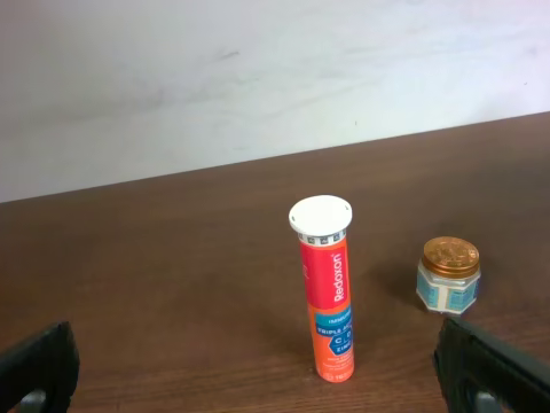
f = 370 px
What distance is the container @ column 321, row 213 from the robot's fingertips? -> Approximately 11 centimetres.
